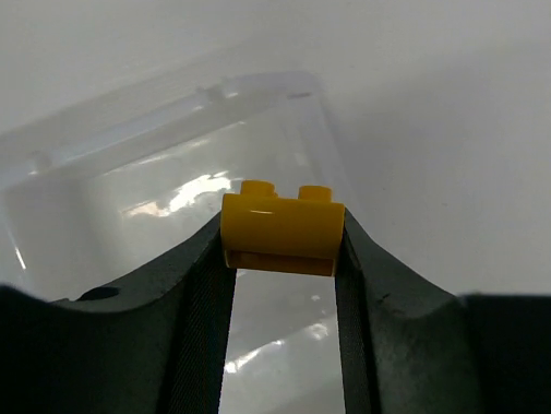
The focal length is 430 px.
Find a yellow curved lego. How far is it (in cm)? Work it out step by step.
Position in the image: (272, 233)
Endpoints: (220, 221), (342, 233)
Span in the image = sqrt((342 - 220)**2 + (233 - 221)**2) = 123 px
Physical span ~ 3.4 cm
Depth = focal length * physical span / span in the image = 430 * 3.4 / 123 = 11.9 cm
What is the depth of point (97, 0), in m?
0.28
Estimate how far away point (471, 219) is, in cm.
30.7
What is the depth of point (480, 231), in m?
0.31
